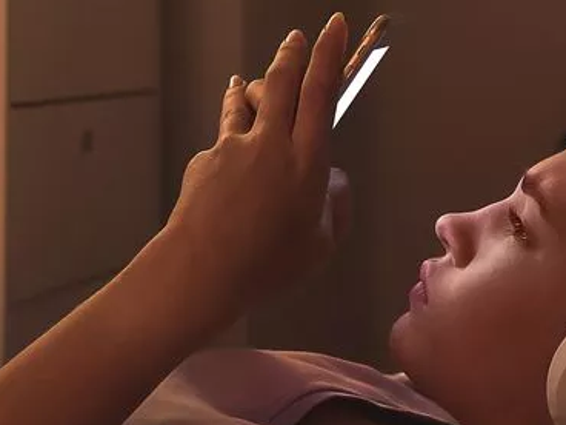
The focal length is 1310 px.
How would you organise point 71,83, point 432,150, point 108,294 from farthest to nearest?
point 432,150 > point 71,83 > point 108,294

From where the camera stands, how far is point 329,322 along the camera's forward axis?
2008 mm

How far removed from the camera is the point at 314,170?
2.67 ft

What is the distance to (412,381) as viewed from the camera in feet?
2.84

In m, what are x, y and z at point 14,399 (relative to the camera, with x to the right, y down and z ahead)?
(-0.14, 0.10, 0.73)

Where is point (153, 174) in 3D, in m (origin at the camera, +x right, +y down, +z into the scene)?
(-0.17, -0.05, 1.73)

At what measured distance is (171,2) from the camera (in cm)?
177

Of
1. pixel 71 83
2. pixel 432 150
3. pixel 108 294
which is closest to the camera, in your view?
pixel 108 294

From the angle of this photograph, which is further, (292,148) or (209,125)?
(209,125)

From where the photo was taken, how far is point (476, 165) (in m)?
1.98

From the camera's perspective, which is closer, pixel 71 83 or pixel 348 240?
pixel 71 83

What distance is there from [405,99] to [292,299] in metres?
0.37

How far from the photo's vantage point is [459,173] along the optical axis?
1992 millimetres

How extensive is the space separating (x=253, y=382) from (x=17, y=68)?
0.64m

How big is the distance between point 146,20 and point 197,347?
0.97 metres

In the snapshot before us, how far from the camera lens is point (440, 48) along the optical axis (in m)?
1.99

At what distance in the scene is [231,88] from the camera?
2.84 feet

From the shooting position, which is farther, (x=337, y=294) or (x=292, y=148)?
(x=337, y=294)

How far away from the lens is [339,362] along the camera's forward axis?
1.03 meters

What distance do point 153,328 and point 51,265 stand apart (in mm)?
792

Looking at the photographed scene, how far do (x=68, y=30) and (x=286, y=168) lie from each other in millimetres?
770

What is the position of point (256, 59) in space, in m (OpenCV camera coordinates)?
(-0.04, -0.20, 1.75)

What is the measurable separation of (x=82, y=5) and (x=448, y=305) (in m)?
0.83
